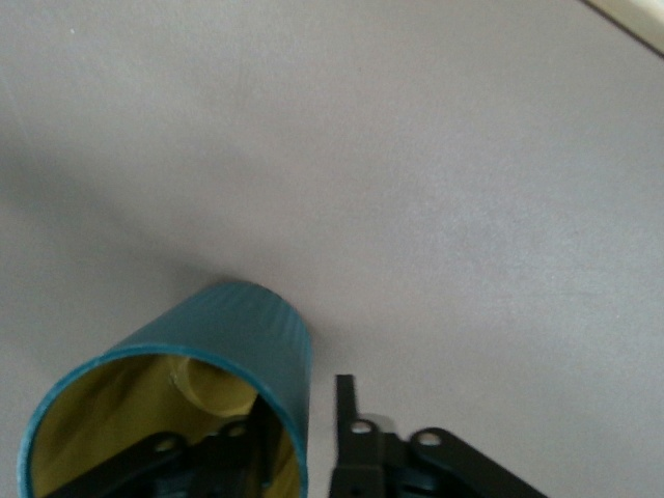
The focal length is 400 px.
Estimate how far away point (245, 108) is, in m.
0.19
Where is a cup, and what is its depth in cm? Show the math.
Location: (223, 332)
Edge pixels: (50, 390), (308, 390)
Apparent size = 308 − 50 = 258 px
Actual size ≈ 8.3 cm
Depth = focal length × actual size / apparent size = 400 × 8.3 / 258 = 12.9 cm
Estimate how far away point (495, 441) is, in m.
0.22
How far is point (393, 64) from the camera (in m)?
0.19
